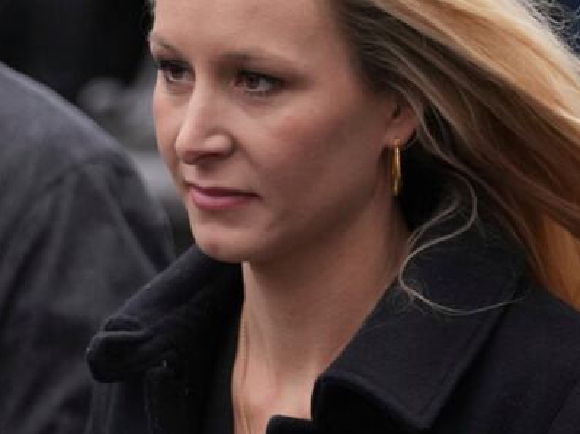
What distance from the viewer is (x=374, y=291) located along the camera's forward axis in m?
5.32

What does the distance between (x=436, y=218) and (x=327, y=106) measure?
333mm

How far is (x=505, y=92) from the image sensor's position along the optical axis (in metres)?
5.26

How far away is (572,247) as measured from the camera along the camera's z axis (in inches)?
215

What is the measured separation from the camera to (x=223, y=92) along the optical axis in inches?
198

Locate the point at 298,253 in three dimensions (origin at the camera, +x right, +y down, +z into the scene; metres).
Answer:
(0.01, 0.04, 5.23)

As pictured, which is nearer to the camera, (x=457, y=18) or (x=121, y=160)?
(x=457, y=18)

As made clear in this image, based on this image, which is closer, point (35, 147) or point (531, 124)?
point (531, 124)

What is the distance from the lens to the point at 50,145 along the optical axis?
6.30 m

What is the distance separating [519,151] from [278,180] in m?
0.40

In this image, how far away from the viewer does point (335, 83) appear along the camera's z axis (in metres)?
5.09

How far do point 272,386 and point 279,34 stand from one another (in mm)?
524

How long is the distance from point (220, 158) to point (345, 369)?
24 centimetres

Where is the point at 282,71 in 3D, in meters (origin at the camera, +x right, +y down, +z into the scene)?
(-0.01, -0.14, 5.01)

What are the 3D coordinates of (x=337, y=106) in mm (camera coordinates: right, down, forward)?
(47, -109, 5089)

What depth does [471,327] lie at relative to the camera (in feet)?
17.0

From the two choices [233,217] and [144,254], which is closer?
[233,217]

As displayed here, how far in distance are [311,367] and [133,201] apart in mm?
1124

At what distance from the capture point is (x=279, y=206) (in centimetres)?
509

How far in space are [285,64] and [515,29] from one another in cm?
32

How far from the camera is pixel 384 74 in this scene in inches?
203
